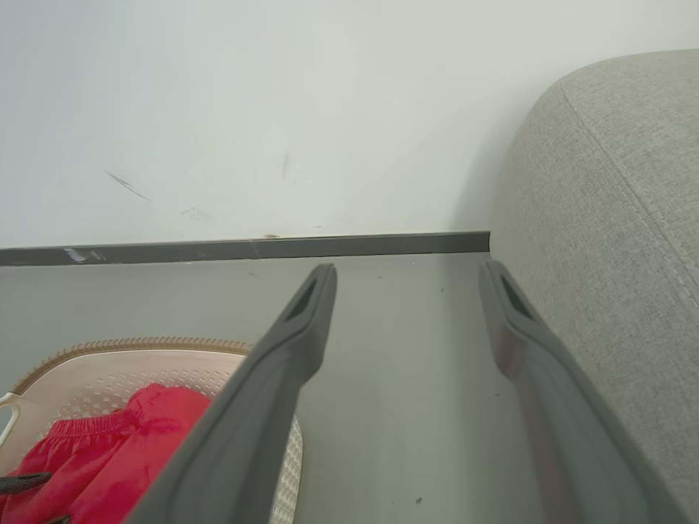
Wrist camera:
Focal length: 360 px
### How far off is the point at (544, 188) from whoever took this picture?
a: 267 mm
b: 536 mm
a: 267 mm

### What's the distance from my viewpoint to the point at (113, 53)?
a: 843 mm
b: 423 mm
b: 423 mm

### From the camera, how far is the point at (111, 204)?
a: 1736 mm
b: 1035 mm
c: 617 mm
c: 617 mm

